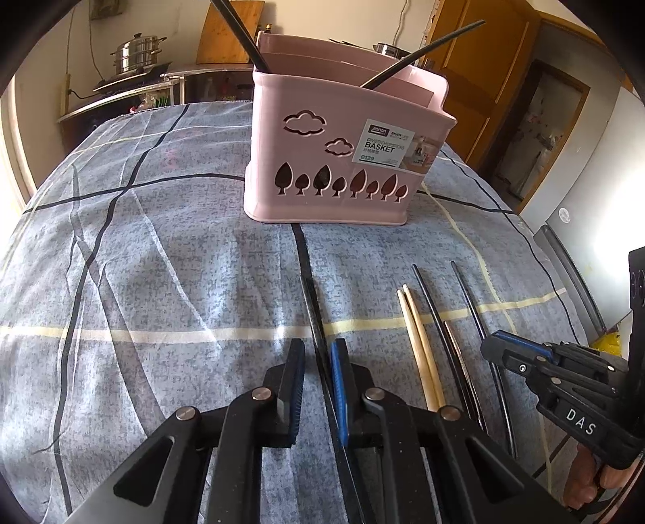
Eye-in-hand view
**Question:** How far into the scene is pixel (301,339), counting from the camera?
**Answer:** 12.2 cm, roughly.

**Question:** Where along the depth axis is pixel (141,205), counting from the camera?
**Answer:** 16.3 cm or so.

**Question:** Quick one: depth of pixel (496,265)?
**Answer:** That's 21.0 cm.

**Question:** What is the depth separation between pixel (250,125) and pixel (490,166), the farther of the two?
**Answer:** I'd say 210.5 cm.

